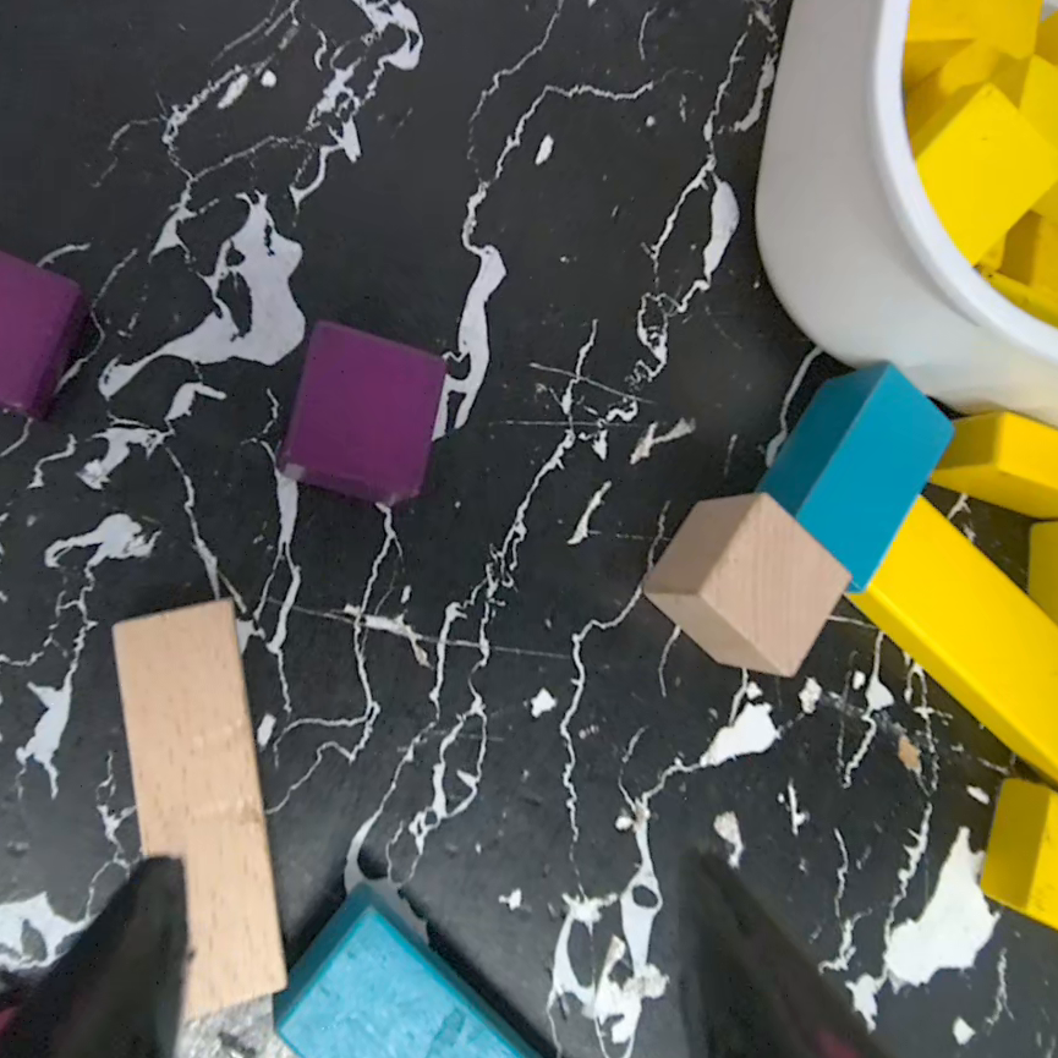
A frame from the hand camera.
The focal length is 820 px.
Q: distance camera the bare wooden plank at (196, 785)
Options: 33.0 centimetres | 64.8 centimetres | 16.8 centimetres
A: 16.8 centimetres
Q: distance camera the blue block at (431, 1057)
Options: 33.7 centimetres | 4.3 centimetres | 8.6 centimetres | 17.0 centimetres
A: 17.0 centimetres
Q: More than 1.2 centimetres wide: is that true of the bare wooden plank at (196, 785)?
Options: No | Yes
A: Yes
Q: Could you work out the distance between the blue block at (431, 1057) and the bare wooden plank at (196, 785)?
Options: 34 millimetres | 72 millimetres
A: 72 millimetres
